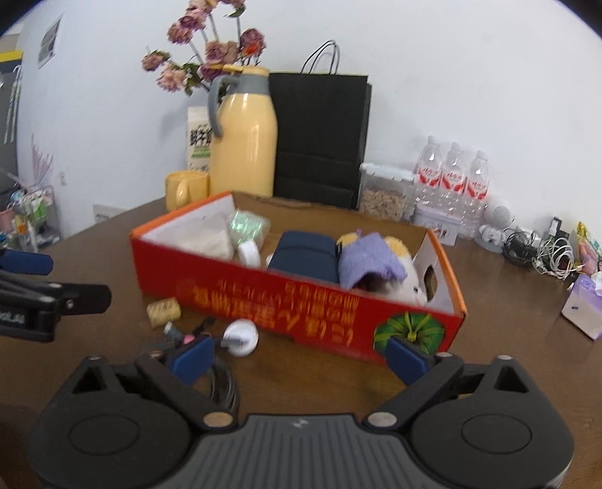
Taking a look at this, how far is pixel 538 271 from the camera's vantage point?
1.648 feet

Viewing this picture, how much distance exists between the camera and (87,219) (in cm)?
116.3

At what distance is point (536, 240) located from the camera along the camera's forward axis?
51.7 cm

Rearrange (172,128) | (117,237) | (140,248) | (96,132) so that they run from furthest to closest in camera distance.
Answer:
(96,132), (172,128), (117,237), (140,248)

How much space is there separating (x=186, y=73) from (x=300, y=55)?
30.2 cm

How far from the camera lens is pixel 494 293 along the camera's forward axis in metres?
0.38

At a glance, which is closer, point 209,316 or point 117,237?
point 209,316

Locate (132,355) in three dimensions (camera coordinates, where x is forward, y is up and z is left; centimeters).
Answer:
(20.7, -7.4, 15.0)

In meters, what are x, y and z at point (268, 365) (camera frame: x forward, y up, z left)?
(0.225, -0.079, 0.028)

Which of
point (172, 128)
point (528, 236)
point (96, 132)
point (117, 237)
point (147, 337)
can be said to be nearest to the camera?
point (147, 337)

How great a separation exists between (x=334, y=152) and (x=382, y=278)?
1.345 ft

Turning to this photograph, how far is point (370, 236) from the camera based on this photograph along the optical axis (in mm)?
329

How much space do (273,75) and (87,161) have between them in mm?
1091

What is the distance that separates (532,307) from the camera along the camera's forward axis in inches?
13.85

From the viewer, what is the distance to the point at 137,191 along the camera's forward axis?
3.141 ft

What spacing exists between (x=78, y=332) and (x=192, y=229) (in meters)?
0.17

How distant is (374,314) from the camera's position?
0.693ft

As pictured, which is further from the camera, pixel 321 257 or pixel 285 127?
pixel 285 127

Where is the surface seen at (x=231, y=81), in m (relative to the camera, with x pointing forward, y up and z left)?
(0.433, 0.364, 0.133)

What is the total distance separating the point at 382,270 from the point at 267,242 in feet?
0.76

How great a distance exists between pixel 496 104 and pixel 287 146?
1.794ft

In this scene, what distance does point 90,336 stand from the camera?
0.21 metres
